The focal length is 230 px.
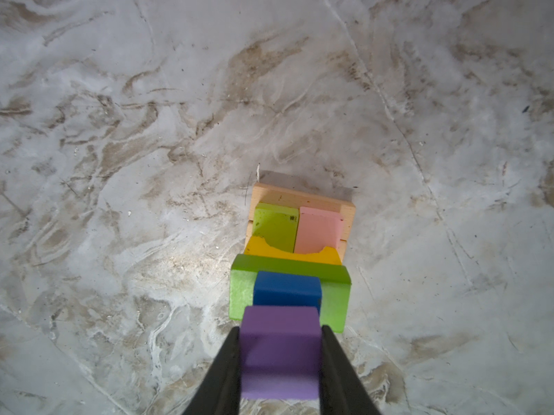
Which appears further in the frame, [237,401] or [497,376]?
[497,376]

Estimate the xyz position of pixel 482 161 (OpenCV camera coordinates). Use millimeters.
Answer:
(147, -31, 163)

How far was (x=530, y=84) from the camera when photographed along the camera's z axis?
0.493ft

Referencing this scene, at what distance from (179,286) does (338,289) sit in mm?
150

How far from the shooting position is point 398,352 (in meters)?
0.206

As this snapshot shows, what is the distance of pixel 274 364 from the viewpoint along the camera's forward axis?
83 millimetres

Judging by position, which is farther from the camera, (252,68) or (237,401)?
(252,68)

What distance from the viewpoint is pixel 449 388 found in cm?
21.1

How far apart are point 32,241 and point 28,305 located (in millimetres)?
64

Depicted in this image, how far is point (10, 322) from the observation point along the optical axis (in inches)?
9.05

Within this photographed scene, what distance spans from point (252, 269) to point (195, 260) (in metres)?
0.101

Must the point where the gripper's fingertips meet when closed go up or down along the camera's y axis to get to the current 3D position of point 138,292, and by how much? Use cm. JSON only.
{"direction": "down", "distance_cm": 2.1}

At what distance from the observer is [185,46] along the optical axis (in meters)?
0.161

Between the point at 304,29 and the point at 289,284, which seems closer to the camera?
the point at 289,284

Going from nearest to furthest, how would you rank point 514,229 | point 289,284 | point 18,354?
point 289,284, point 514,229, point 18,354

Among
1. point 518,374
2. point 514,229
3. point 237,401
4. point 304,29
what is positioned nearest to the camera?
point 237,401

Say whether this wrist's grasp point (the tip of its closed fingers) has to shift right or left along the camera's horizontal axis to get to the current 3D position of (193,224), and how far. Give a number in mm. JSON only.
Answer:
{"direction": "left", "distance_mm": 68}

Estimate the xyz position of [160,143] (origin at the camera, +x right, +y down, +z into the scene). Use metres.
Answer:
(-0.088, -0.045, 0.178)

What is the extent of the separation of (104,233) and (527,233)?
0.337 meters

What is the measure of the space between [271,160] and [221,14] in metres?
0.096

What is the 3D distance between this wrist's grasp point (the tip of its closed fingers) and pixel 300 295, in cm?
1.8

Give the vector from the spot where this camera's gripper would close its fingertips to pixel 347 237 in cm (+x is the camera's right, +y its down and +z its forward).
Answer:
(5.1, -2.9, 7.5)

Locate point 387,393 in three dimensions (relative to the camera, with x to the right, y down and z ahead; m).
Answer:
(0.103, 0.162, 0.217)

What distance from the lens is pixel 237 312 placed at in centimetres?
12.0

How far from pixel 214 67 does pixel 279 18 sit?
5.3 centimetres

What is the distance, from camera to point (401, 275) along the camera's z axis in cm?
18.8

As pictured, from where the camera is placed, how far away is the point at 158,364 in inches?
8.99
